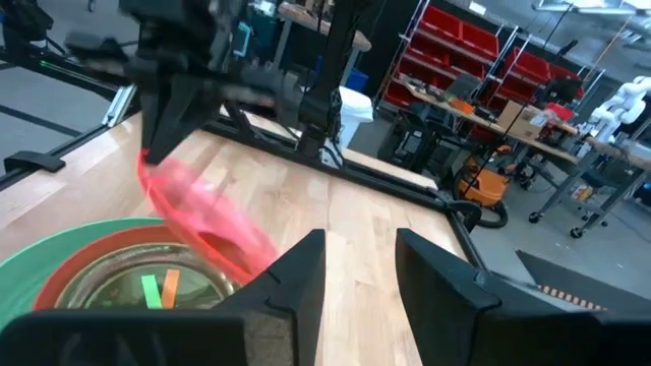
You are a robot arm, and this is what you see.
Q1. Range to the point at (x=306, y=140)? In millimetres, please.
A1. About 725 millimetres

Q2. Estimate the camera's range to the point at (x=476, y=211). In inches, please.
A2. About 31.5 inches

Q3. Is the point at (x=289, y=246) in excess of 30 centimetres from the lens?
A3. Yes

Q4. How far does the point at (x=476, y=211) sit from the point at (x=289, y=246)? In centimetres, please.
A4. About 51.8 centimetres

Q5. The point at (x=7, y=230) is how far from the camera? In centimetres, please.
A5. About 35.6 centimetres

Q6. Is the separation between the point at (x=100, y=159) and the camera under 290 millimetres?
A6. No

